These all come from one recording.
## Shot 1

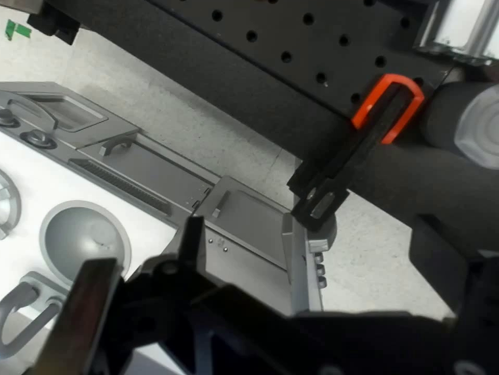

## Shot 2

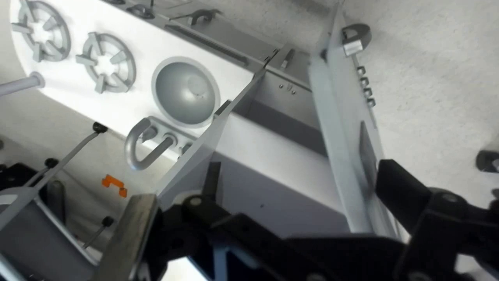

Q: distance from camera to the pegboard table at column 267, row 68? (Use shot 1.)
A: 25.9 cm.
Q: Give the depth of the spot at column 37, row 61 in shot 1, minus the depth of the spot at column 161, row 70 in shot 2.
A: 40.4 cm.
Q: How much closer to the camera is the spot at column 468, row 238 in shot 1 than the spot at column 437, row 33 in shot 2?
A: 53.3 cm.
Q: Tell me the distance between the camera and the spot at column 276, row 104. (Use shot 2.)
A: 63.8 cm.
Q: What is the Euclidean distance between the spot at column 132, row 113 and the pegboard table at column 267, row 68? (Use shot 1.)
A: 84.2 cm.
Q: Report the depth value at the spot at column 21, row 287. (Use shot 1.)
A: 59.3 cm.
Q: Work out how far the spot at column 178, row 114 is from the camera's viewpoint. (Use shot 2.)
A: 66.6 cm.
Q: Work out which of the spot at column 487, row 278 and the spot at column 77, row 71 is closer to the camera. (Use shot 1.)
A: The spot at column 487, row 278.
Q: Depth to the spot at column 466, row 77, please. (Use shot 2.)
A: 84.1 cm.
